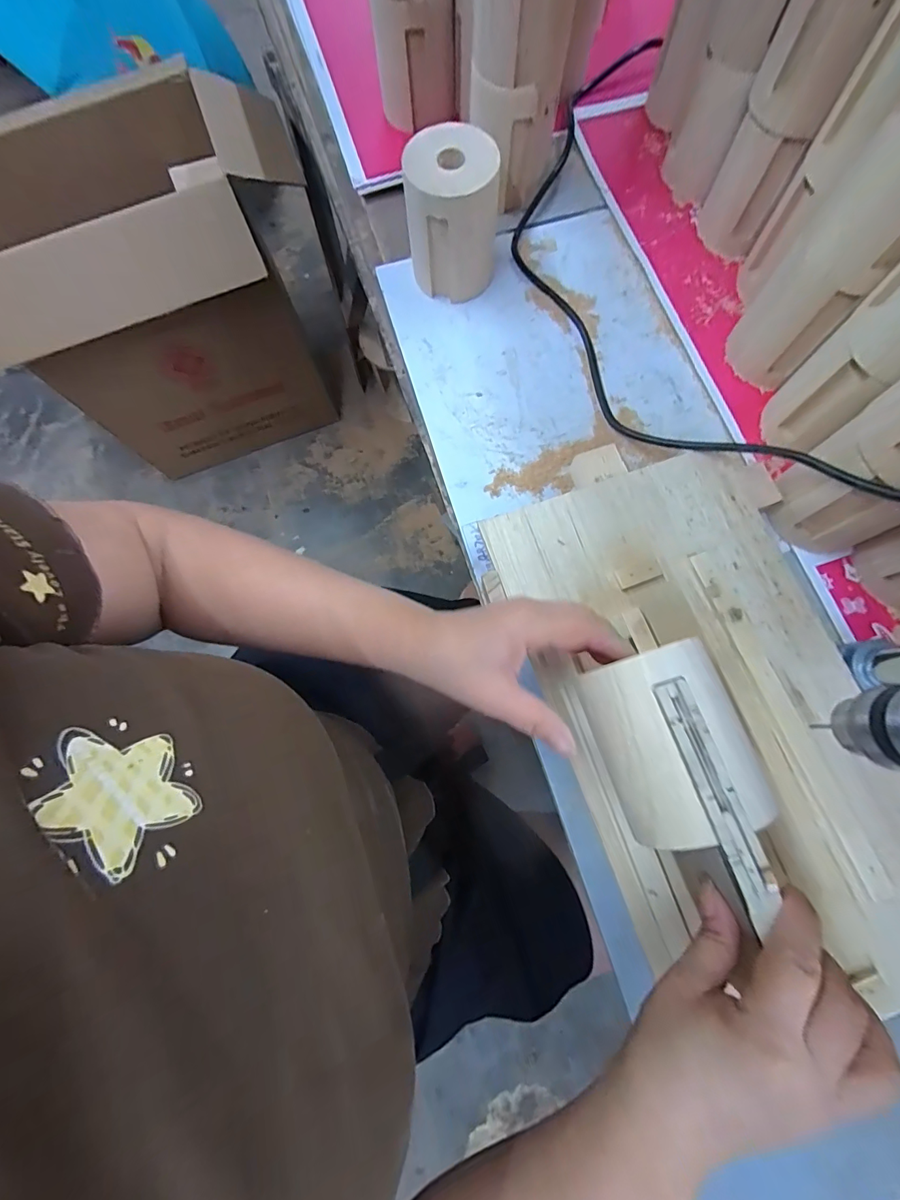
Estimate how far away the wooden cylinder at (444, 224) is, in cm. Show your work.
Opposite edges: (452, 121), (444, 299)
Actual span ≈ 16.2 cm
Span in pixels = √((452 − 444)² + (299 − 121)²) = 178 px
Focal length ≈ 460 px
Distance from the camera = focal length × actual span / span in pixels = 460 × 16.2 / 178 = 41.9 cm
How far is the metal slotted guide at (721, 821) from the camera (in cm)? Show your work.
Opposite edges: (669, 679), (771, 923)
Actual span ≈ 13.4 cm
Span in pixels = √((771 − 669)² + (923 − 679)²) = 264 px
Distance from the camera = focal length × actual span / span in pixels = 460 × 13.4 / 264 = 23.3 cm
